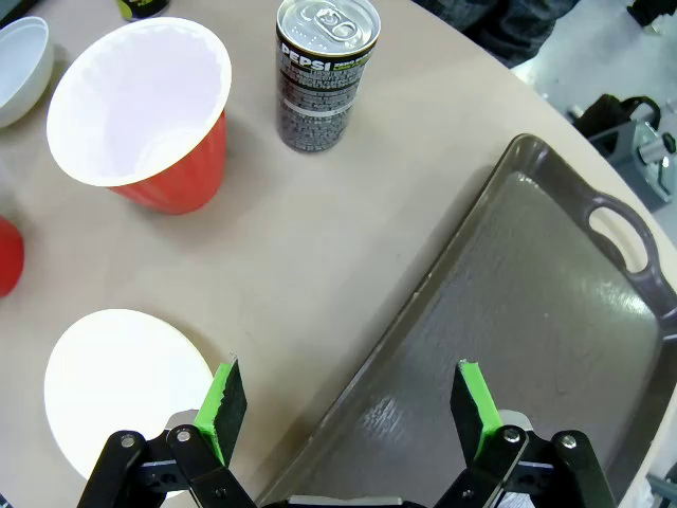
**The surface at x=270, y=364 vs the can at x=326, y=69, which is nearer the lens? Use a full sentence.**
Comparing the surface at x=270, y=364 and the can at x=326, y=69, the smaller distance from the camera belongs to the can at x=326, y=69.

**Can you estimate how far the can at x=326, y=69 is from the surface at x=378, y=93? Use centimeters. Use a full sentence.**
Taking depth into account, the surface at x=378, y=93 and the can at x=326, y=69 are 12.6 centimeters apart.

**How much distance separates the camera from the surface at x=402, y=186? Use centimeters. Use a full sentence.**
The surface at x=402, y=186 has a depth from the camera of 27.4 centimeters.

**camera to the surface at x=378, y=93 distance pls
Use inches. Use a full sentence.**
The surface at x=378, y=93 lies at roughly 11.2 inches from the camera.

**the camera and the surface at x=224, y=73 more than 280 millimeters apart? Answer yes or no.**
No

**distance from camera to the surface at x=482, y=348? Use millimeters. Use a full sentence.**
Measured from the camera, the surface at x=482, y=348 is 259 millimeters away.

